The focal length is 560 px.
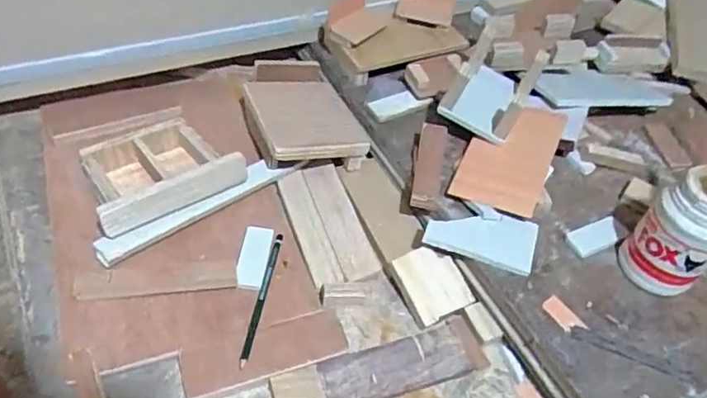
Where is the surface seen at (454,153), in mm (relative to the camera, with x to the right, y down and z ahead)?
(123, -56, 688)

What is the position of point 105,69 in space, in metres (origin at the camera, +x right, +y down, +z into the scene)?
(-0.311, -0.162, 0.710)

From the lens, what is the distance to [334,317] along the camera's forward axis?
583mm

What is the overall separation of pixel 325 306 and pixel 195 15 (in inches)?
18.56

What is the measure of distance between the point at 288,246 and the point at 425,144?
0.205m

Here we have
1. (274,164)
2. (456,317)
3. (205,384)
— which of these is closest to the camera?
(205,384)

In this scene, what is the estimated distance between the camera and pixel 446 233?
613mm

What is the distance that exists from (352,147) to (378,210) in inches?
3.29

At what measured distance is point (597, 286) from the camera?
1.914 feet

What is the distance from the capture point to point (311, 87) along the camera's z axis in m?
0.767

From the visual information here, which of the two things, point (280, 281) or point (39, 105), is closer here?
point (280, 281)

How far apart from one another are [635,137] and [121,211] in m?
0.632

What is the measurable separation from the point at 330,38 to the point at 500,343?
46.6 centimetres

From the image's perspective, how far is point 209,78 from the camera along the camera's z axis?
804mm

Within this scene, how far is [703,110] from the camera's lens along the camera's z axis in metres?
0.786

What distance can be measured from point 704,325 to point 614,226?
134mm

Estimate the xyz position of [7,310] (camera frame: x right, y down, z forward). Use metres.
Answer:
(-0.464, 0.149, 0.755)

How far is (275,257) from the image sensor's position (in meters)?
0.621

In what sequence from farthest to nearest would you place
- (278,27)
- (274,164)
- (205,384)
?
1. (278,27)
2. (274,164)
3. (205,384)

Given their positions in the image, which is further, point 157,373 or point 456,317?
point 456,317

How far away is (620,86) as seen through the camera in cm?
79.3

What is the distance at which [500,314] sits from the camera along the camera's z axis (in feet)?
1.890

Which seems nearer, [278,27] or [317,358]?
[317,358]
